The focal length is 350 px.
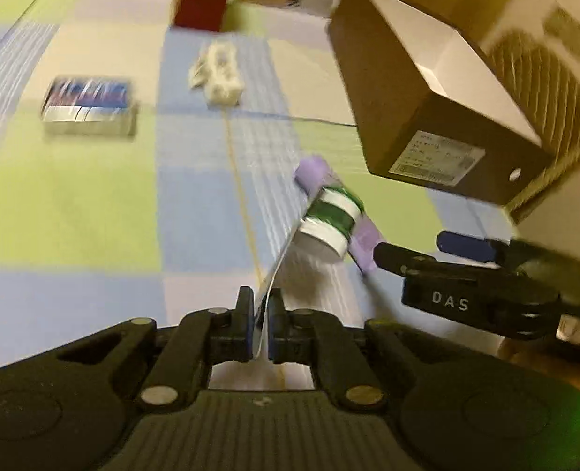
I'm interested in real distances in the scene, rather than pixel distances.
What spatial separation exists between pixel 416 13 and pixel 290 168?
16.40 inches

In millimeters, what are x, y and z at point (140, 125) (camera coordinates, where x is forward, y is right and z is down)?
(284, -134, -99)

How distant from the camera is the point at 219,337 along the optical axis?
9.8cm

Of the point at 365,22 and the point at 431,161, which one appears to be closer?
the point at 431,161

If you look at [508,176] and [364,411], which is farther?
[508,176]

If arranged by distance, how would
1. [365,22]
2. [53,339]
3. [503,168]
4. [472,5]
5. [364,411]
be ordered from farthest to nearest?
[472,5]
[365,22]
[503,168]
[53,339]
[364,411]

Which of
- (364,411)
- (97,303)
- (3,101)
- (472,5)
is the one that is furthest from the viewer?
(472,5)

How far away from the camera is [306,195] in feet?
1.024

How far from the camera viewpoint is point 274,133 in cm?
34.0

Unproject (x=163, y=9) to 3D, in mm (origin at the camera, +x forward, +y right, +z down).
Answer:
(396, -175, -319)

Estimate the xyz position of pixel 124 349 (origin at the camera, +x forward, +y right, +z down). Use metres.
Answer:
(0.075, -0.040, 0.029)

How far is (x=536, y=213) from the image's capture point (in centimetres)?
78.8

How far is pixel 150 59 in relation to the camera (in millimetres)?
333

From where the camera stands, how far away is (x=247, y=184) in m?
0.294

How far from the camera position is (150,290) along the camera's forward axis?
216 millimetres

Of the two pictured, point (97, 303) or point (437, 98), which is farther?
point (437, 98)

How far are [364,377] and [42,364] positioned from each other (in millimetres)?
70

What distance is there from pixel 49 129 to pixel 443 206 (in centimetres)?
41.4

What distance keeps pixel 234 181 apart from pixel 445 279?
0.187 m

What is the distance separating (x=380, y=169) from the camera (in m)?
0.356

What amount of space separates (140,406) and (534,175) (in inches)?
18.80

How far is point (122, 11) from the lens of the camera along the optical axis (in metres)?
0.365

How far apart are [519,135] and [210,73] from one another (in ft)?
1.102
